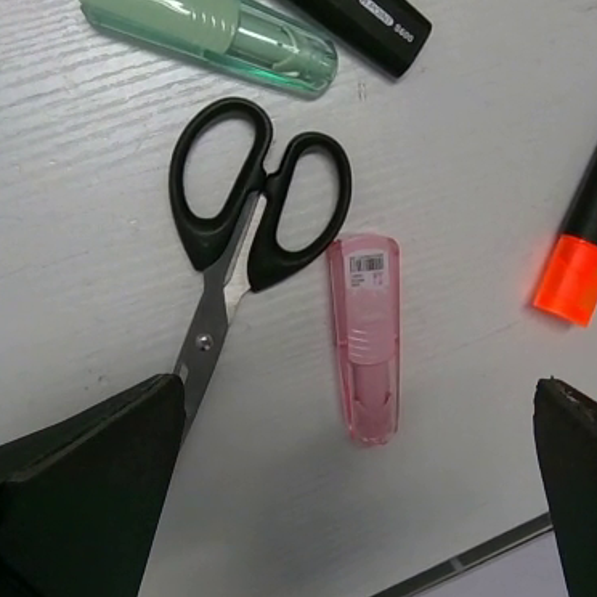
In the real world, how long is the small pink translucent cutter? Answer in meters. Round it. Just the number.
0.09
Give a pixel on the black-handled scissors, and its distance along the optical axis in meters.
(x=238, y=227), 0.23 m
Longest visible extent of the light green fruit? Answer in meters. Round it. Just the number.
no light green fruit in view
